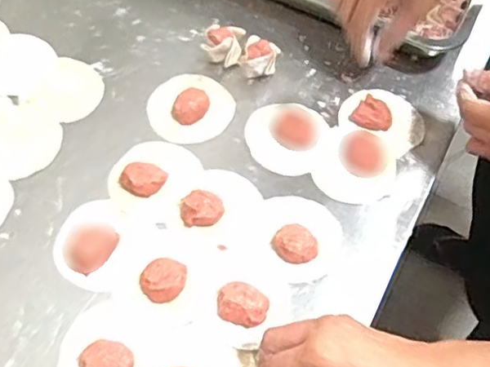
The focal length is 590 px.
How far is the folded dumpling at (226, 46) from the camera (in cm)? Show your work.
Opposite edges: (201, 47), (242, 47)
Real size ≈ 4.3 cm
Size in the image = 242 - 201 = 41 px
Depth = focal length * real size / size in the image = 590 * 4.3 / 41 = 61.9 cm
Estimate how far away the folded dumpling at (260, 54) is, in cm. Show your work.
Opposite edges: (264, 39), (251, 78)
Real size ≈ 4.4 cm
Size in the image = sqrt((264 - 251)^2 + (78 - 39)^2) = 41 px
Depth = focal length * real size / size in the image = 590 * 4.4 / 41 = 63.3 cm
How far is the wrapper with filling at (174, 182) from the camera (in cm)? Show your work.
Opposite edges: (183, 147), (128, 216)
Real size ≈ 8.1 cm
Size in the image = sqrt((183 - 128)^2 + (216 - 147)^2) = 88 px
Depth = focal length * real size / size in the image = 590 * 8.1 / 88 = 54.3 cm
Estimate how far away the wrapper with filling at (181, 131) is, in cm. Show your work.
Opposite edges: (146, 109), (236, 109)
Real size ≈ 9.0 cm
Size in the image = 236 - 146 = 90 px
Depth = focal length * real size / size in the image = 590 * 9.0 / 90 = 59.0 cm
